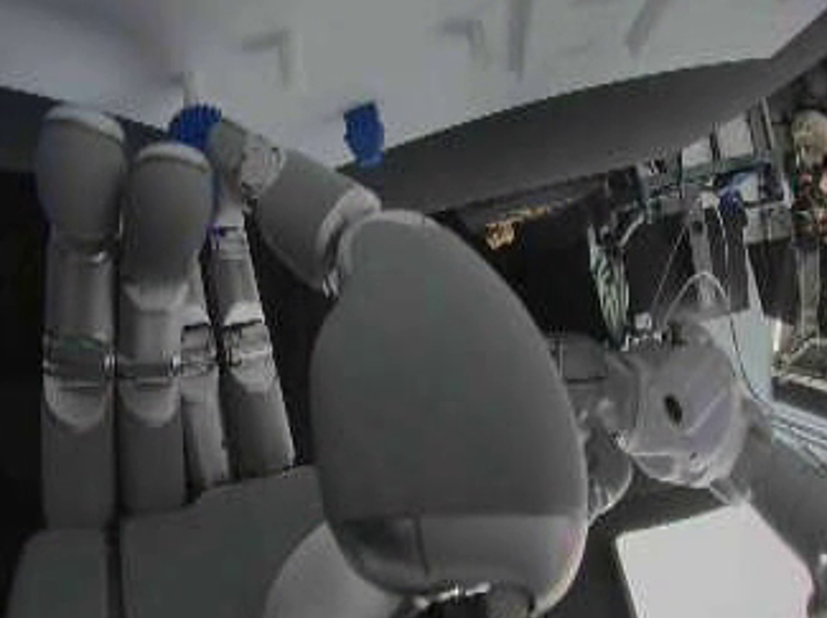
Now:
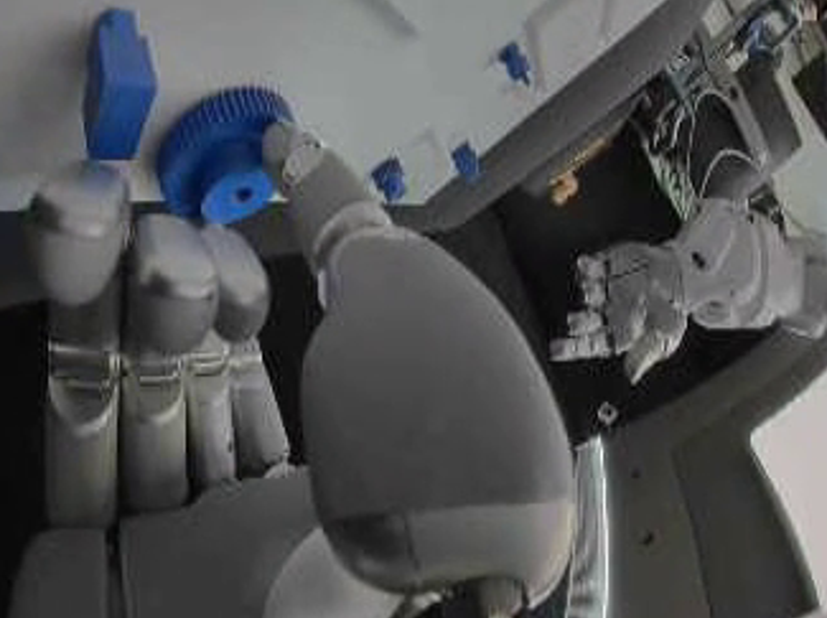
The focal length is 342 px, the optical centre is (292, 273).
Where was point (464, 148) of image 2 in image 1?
[369, 112]
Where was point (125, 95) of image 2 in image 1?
moved
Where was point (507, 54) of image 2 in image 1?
out of view
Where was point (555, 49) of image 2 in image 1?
out of view
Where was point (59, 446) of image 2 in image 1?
on the gripper
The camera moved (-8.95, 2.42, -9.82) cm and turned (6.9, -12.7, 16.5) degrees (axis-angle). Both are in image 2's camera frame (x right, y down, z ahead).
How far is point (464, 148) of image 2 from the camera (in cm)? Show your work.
Match in image 1: (369, 112)
Lens distortion: too large to triangulate
Depth by eye ≈ 26.1 cm
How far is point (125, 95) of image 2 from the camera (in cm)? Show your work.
Match in image 1: it moved, so can't triangulate
Depth by eye ≈ 6.4 cm
